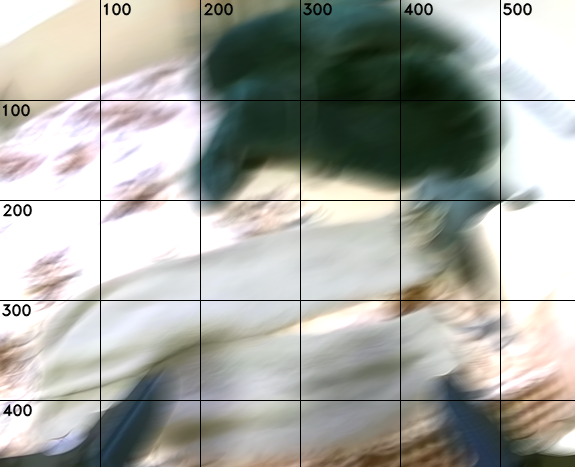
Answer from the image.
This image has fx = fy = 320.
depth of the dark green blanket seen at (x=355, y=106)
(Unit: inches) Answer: Maybe 24.9 inches.
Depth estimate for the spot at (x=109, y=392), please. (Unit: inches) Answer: Estimated at 17.1 inches.
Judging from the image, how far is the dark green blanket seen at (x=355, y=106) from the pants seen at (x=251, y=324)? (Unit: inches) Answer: That's roughly 19.0 inches.
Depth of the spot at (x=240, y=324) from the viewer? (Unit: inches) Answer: Estimated at 20.2 inches.
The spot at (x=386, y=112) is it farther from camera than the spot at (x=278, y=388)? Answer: Yes.
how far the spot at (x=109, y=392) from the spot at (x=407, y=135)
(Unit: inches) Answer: 30.3 inches or so.
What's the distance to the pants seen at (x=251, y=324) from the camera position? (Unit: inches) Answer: It's roughly 20.3 inches from the lens.
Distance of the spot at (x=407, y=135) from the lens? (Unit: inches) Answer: Around 25.5 inches.
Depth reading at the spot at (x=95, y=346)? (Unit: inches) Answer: Estimated at 19.0 inches.
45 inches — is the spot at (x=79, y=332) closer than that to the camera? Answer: Yes.
